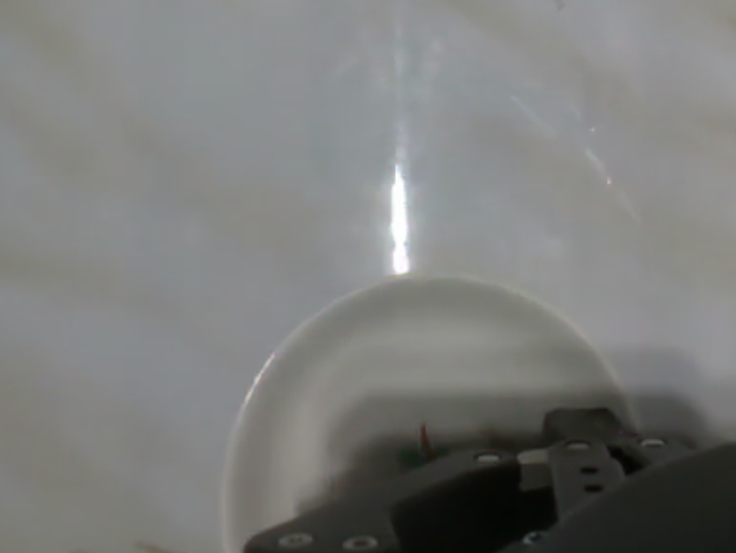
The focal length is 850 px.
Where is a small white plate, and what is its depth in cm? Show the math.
Location: (436, 351)
Endpoints: (228, 457), (568, 323)
Size in the image = √((568 − 228)² + (457 − 323)²) = 365 px
Actual size ≈ 9.4 cm
Distance from the camera = focal length × actual size / size in the image = 850 × 9.4 / 365 = 21.9 cm
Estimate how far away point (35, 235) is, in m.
0.224
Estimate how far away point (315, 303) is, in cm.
22.5
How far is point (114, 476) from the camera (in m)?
0.218
